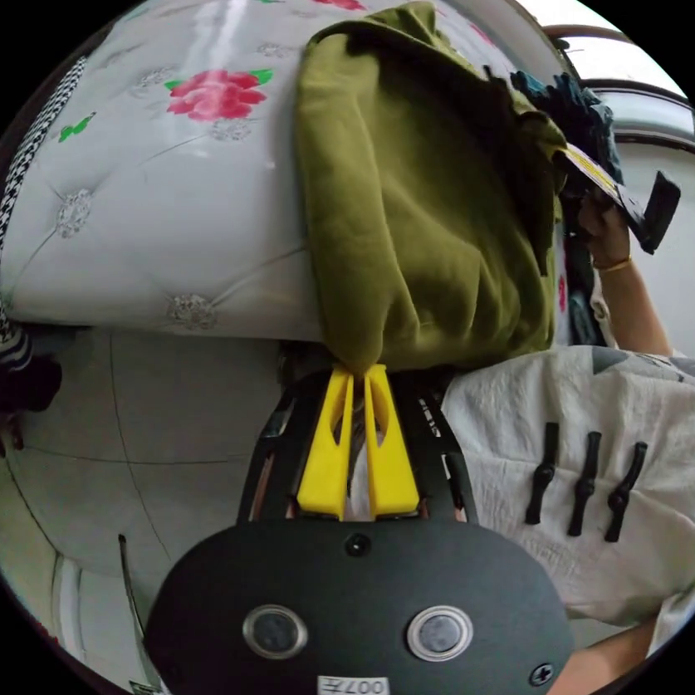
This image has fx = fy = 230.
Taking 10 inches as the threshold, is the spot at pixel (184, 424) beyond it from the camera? Yes.
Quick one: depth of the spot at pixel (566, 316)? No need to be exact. 26 inches.
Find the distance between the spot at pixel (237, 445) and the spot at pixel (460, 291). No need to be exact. 46 inches.
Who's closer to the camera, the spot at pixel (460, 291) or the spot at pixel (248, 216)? The spot at pixel (248, 216).
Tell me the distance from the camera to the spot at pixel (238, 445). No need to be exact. 40 inches.
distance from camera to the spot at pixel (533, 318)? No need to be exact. 12 inches.
